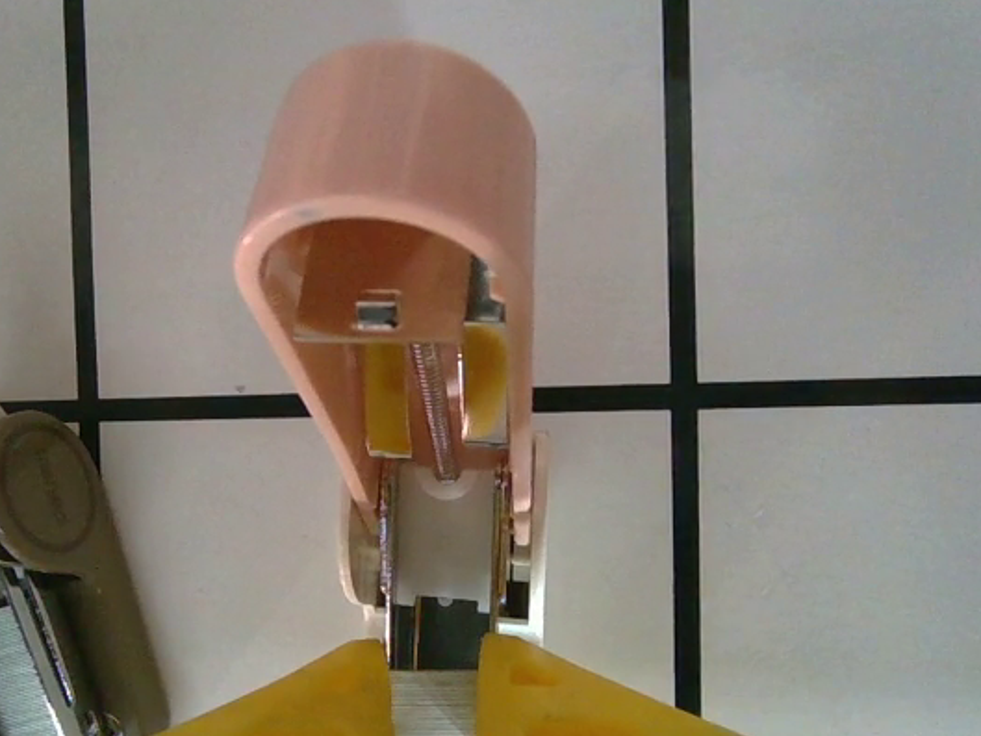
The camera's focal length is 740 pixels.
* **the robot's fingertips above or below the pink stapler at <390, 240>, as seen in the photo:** below
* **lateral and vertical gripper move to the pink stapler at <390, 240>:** 0.2 inches left, 2.3 inches up
